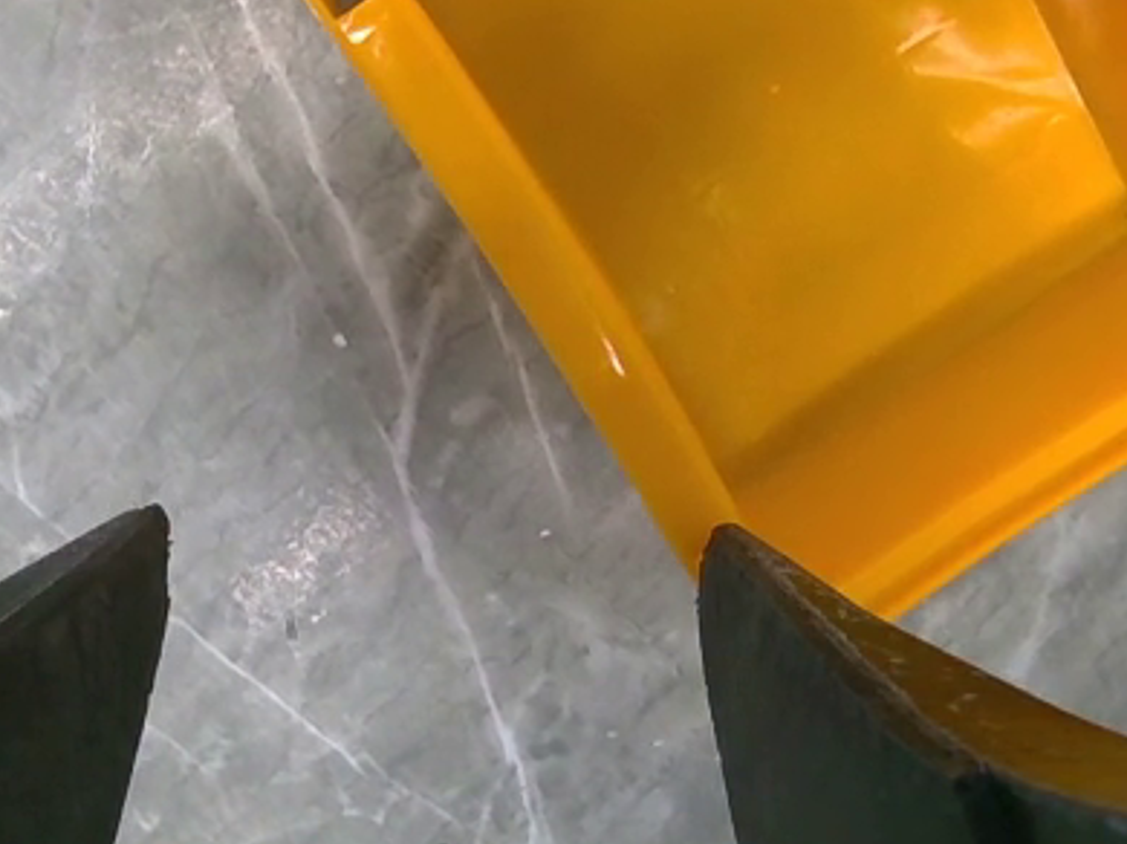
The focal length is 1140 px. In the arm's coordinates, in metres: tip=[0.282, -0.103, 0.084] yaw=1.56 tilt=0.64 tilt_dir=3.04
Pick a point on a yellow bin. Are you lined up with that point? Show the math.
Yellow bin: at (900, 85)
Where the gripper would land if it went straight down: (422, 403)
Offset right in the image ≈ 0.089 m
Offset up in the image ≈ 0.062 m
Image right, in the arm's axes = (cos(yaw), sin(yaw)) = (cos(1.56), sin(1.56)) = (0.011, 1.000)
Image up, in the arm's axes = (-sin(yaw), cos(yaw)) = (-1.000, 0.011)
Move = offset right × image right + offset up × image up = 0.089 × (0.011, 1.000) + 0.062 × (-1.000, 0.011) = (-0.061, 0.090) m
New position = tip + move = (0.282, -0.103) + (-0.061, 0.090) = (0.221, -0.013) m
Length of the move = √((-0.061)² + 0.090²) = 0.109 m
Lined up (within 0.02 m)? 0.109 ≥ 0.02, so no
